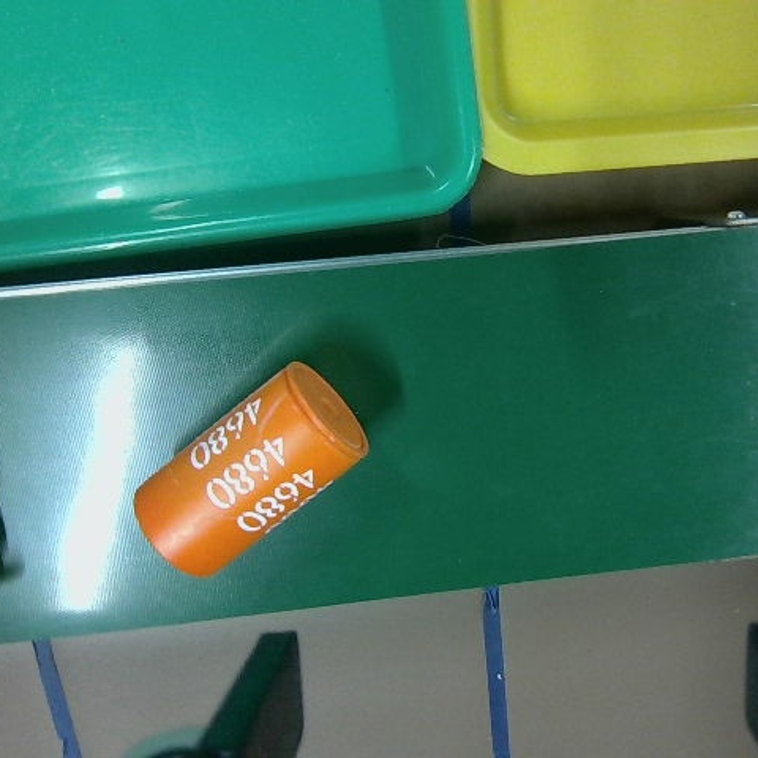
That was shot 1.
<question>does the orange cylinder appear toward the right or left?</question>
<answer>Left.</answer>
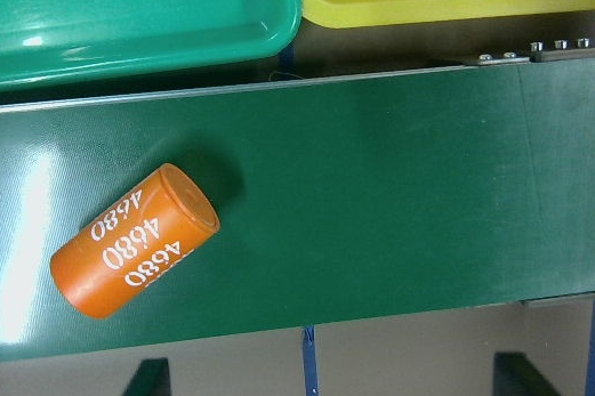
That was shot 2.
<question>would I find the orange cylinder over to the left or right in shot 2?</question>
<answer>Left.</answer>
